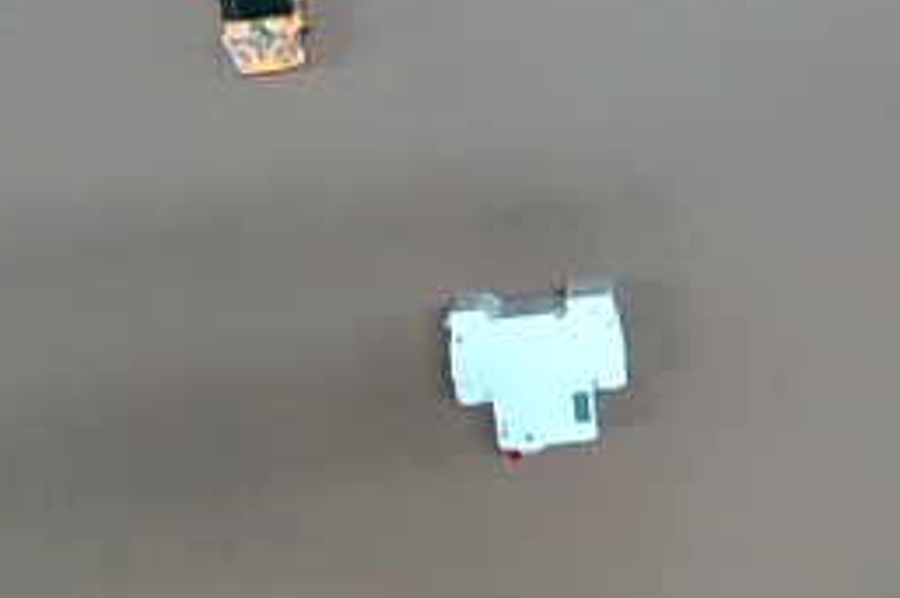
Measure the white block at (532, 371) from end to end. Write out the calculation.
Actual size: about 8.1 cm
Edge pixels: (449, 380), (630, 362)
Size in pixels = sqrt((630 - 449)^2 + (380 - 362)^2) = 182 px
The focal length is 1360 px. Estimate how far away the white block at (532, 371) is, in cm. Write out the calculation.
Depth = focal length * actual size / size in pixels = 1360 * 8.1 / 182 = 60.5 cm
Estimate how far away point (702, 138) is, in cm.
62.5
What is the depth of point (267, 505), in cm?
65.2
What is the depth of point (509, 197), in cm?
63.0
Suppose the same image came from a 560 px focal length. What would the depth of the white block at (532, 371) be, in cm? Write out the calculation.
Depth = focal length * actual size / size in pixels = 560 * 8.1 / 182 = 24.9 cm
